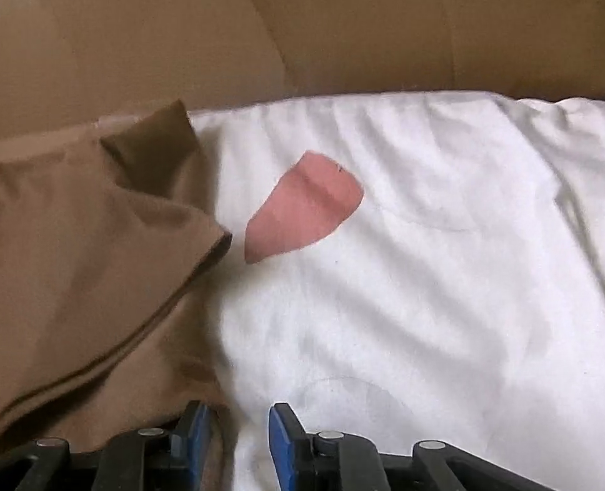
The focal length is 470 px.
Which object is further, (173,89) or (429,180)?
(173,89)

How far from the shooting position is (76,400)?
190mm

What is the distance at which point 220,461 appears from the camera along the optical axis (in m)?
0.162

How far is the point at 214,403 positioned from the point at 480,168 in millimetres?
168

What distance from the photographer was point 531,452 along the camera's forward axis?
136 millimetres

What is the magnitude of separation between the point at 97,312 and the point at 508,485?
210mm

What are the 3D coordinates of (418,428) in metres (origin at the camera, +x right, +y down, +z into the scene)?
(0.043, 0.065, 0.155)

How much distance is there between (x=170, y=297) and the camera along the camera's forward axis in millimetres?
215

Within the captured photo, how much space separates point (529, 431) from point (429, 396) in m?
0.041

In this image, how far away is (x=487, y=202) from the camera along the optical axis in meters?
0.207

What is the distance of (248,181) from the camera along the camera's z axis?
0.266 m

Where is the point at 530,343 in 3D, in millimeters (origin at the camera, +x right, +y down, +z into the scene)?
(90, 35, 162)

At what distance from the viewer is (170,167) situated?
28.2cm

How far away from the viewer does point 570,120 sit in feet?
0.749

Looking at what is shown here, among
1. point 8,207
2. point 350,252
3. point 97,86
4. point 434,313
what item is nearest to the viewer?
point 434,313

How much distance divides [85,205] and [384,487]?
275mm

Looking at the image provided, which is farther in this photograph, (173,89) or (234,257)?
(173,89)

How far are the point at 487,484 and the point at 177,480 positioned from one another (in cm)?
5.9

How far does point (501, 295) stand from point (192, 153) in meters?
0.206

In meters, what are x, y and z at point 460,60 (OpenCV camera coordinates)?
(0.103, -0.119, 0.268)

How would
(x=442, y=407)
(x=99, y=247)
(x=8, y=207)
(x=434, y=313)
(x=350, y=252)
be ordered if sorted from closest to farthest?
1. (x=442, y=407)
2. (x=434, y=313)
3. (x=350, y=252)
4. (x=99, y=247)
5. (x=8, y=207)

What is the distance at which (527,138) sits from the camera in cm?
21.3

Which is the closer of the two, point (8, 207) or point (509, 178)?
point (509, 178)
